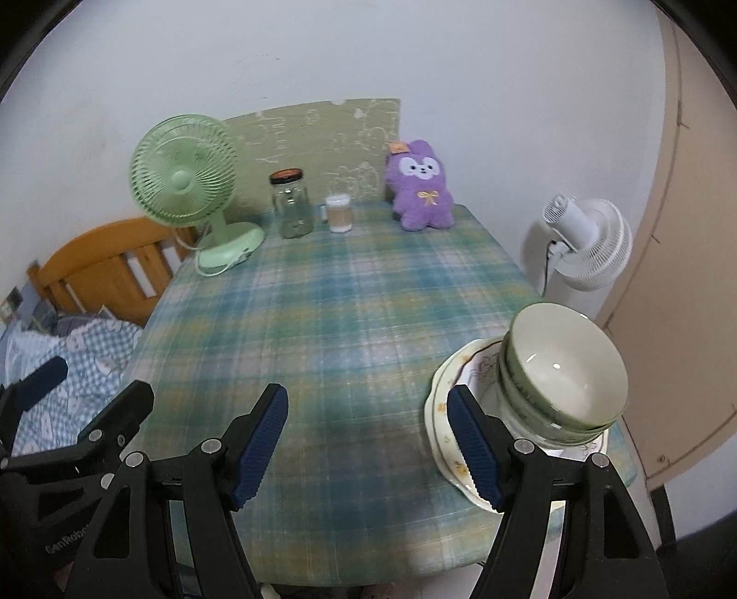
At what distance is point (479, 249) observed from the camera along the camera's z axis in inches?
20.75

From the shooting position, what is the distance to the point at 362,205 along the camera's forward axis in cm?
66.9

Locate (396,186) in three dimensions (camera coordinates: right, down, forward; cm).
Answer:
(6.5, -28.0, 56.9)

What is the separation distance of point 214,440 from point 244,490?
0.019 m

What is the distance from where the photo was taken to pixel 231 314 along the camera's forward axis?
421 mm

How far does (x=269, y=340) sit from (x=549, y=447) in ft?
1.155

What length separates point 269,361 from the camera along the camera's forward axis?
353 mm

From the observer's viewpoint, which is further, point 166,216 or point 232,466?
point 166,216

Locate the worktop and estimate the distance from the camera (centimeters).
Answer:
(332, 314), 41.1 centimeters

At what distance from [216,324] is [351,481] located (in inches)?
12.25

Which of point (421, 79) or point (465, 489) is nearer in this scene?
point (465, 489)

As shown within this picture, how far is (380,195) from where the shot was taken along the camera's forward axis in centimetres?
67.6

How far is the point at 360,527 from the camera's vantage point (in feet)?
0.685

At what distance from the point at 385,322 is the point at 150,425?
0.360 metres

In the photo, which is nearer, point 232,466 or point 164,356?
point 232,466

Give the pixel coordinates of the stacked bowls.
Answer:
(562, 369)

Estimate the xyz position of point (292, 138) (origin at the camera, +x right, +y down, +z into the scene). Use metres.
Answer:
(-0.170, -0.407, 0.547)

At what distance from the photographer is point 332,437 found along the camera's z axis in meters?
0.278

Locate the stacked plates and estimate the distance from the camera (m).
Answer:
(439, 406), 0.254 m

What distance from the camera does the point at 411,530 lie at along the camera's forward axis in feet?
0.668
